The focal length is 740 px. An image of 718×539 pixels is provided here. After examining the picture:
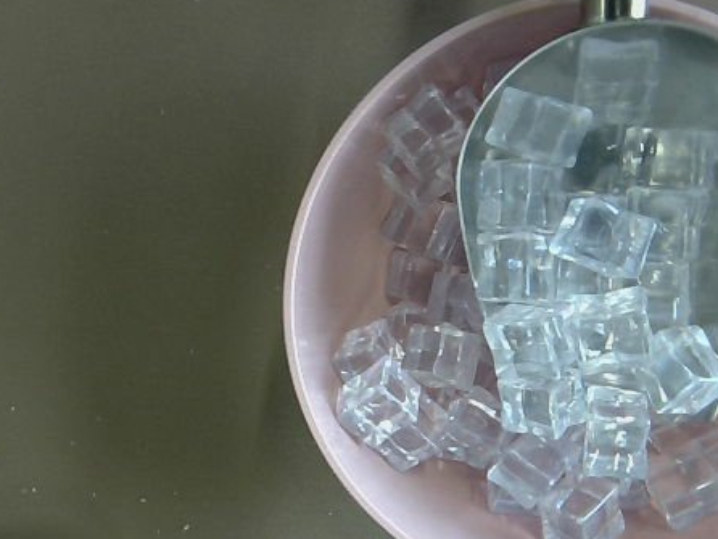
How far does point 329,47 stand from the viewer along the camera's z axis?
33.6 centimetres

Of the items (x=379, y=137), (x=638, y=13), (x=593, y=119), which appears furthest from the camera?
(x=379, y=137)

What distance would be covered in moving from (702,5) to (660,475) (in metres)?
0.207

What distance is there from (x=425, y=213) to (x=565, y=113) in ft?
0.239

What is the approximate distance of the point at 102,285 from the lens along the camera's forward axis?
33.6 centimetres

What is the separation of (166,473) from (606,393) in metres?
0.199

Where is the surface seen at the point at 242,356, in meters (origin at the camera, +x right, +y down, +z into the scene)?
(-0.054, 0.040, 0.338)

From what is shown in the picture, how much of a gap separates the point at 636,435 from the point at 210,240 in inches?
7.64

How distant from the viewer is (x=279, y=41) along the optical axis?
1.099ft

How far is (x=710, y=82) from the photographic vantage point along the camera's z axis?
0.239 m

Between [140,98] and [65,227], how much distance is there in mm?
68

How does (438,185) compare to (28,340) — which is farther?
(28,340)

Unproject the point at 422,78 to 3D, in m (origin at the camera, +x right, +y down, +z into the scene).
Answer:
(0.021, -0.065, 0.258)

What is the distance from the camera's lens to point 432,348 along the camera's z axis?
0.288m

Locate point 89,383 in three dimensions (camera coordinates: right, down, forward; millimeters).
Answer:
(-125, 53, 337)

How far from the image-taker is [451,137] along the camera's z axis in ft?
0.908

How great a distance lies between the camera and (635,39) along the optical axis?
236 mm

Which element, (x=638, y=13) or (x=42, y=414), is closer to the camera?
(x=638, y=13)

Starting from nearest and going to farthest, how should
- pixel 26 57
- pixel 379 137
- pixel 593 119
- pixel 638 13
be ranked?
pixel 638 13
pixel 593 119
pixel 379 137
pixel 26 57

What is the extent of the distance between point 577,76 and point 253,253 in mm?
158

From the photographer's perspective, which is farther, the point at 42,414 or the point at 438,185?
the point at 42,414

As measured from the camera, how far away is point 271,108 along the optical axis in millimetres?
336

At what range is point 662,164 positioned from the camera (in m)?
0.252
